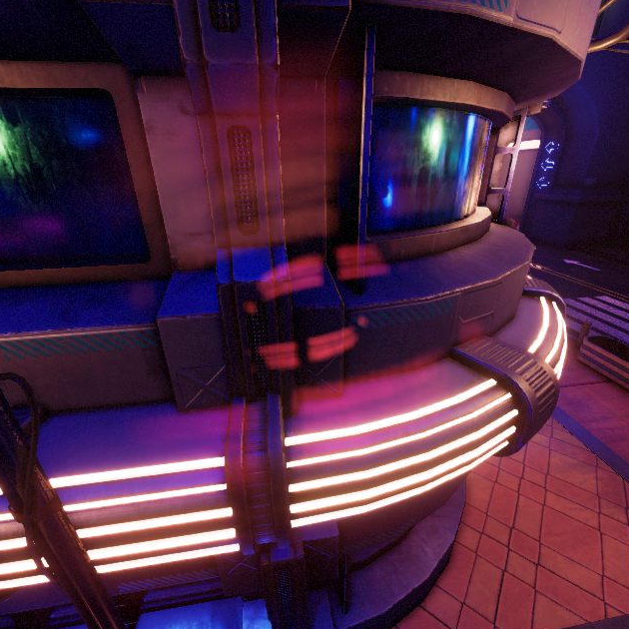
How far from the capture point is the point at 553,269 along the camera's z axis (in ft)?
70.8

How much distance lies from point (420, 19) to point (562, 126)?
1323 inches

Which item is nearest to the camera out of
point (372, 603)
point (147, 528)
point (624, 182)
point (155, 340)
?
point (147, 528)

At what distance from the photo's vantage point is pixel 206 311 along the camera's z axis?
205 centimetres

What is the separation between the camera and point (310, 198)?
2.33 meters

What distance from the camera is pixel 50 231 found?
246 cm

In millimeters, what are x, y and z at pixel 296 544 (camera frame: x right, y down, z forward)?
(-178, 2205, 3054)

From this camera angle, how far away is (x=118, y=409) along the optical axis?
2337 millimetres

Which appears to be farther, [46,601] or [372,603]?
[372,603]

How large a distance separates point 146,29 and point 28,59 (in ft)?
3.14

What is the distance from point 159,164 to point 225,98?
87cm

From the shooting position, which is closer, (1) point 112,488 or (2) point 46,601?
(1) point 112,488

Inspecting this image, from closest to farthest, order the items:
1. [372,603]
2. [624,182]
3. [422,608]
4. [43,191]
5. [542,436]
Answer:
[43,191], [372,603], [422,608], [542,436], [624,182]

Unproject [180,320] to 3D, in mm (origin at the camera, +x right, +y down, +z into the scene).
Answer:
(-847, 41, 2013)

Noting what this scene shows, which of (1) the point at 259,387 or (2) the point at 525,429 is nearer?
(1) the point at 259,387

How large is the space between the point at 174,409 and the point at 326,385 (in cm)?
113

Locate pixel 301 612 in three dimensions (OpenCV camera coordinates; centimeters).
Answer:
(-14, 312, 334)

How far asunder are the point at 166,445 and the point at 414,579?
481 centimetres

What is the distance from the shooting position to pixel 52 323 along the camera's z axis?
2.11 meters

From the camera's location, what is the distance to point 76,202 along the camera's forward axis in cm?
240

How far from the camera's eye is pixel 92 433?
213 centimetres

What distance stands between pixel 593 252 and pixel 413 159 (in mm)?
30321

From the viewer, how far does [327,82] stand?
2167 millimetres
